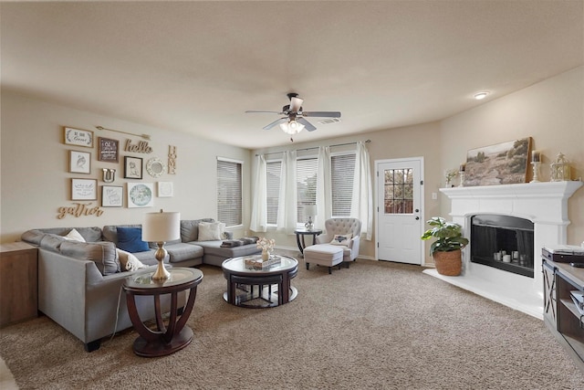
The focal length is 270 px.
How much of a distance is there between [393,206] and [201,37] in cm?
453

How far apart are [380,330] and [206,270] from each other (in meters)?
3.35

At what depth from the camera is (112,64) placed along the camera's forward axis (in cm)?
285

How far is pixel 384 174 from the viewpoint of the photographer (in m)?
5.64

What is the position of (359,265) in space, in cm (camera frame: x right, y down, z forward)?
(131, 136, 530)

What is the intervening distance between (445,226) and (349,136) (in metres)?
2.73

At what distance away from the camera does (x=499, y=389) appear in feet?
6.11

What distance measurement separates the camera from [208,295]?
3.70 metres

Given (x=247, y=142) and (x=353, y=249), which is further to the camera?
(x=247, y=142)

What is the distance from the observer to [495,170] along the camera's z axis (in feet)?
12.8

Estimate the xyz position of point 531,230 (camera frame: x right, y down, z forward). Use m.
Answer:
(3.09, 0.46, 3.54)

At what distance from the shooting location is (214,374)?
204 cm

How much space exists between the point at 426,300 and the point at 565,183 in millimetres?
1989

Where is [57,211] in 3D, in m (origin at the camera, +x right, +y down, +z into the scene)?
(-3.46, 0.24, 4.06)

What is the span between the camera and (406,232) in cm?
536

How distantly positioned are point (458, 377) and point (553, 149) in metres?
2.95

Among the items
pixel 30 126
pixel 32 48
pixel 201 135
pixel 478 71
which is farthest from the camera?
pixel 201 135

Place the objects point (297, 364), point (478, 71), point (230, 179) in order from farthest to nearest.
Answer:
point (230, 179), point (478, 71), point (297, 364)

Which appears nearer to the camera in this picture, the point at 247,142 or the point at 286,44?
the point at 286,44

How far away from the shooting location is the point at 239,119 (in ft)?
15.6

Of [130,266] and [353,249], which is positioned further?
[353,249]

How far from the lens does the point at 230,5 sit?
199 centimetres

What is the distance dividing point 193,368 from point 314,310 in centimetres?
148
